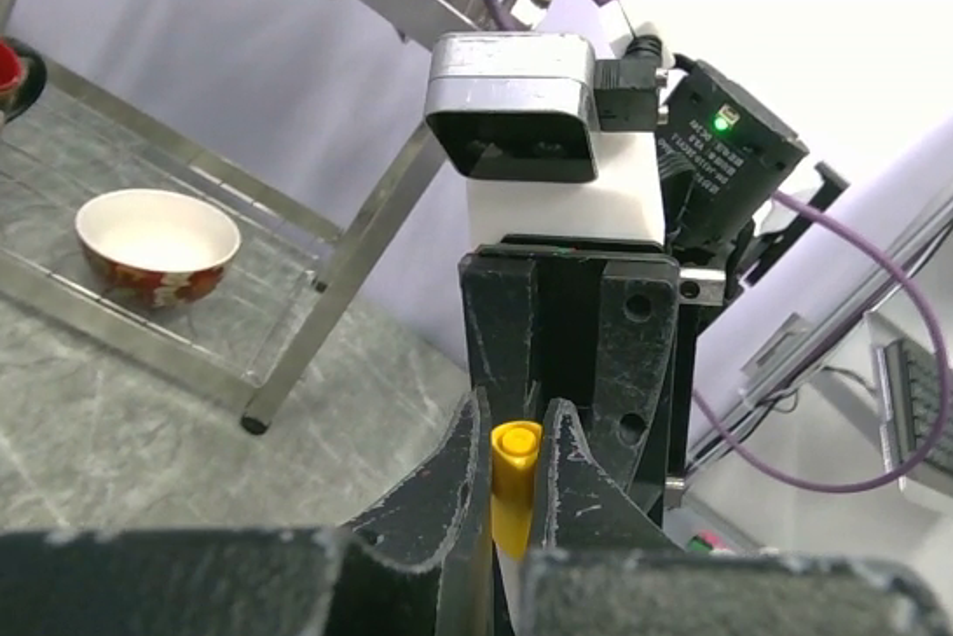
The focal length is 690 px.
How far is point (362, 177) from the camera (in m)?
0.84
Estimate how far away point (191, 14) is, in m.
0.78
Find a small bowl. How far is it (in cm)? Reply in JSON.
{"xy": [161, 247], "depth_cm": 56.7}
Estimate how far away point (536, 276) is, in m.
0.19
